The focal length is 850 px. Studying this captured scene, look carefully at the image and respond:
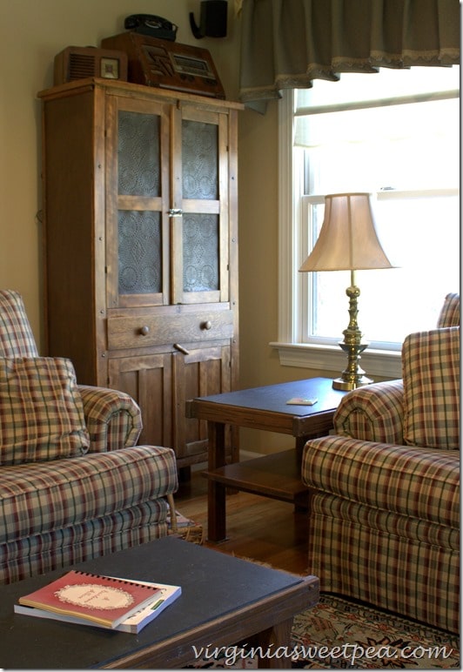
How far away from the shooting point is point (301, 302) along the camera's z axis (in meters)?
4.36

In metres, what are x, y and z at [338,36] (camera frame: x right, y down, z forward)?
(0.48, -1.33, 3.79)

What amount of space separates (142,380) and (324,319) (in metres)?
1.07

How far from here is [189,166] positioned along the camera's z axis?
390cm

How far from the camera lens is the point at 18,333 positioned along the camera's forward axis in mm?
3111

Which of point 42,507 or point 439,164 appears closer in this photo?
point 42,507

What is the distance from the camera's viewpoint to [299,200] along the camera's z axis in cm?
434

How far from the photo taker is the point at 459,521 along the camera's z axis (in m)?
2.37

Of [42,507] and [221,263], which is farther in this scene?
[221,263]

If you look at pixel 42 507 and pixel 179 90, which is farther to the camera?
pixel 179 90

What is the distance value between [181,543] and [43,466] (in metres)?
0.71

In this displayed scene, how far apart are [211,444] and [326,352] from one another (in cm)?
103

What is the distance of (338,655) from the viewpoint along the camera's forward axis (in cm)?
231

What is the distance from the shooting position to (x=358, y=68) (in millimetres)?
3781

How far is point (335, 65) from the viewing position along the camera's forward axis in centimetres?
383

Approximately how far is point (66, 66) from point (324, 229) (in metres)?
1.34

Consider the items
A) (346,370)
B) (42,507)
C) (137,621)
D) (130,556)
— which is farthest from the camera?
(346,370)

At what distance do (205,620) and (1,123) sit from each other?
8.88 ft

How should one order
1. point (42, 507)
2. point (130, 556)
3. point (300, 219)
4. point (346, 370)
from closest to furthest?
point (130, 556) < point (42, 507) < point (346, 370) < point (300, 219)

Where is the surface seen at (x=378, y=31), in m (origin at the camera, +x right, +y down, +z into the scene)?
(0.63, -1.30, 3.63)

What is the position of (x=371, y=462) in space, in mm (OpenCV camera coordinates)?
(428, 388, 2598)

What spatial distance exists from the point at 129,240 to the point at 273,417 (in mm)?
1102

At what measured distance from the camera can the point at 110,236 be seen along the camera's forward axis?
11.8ft
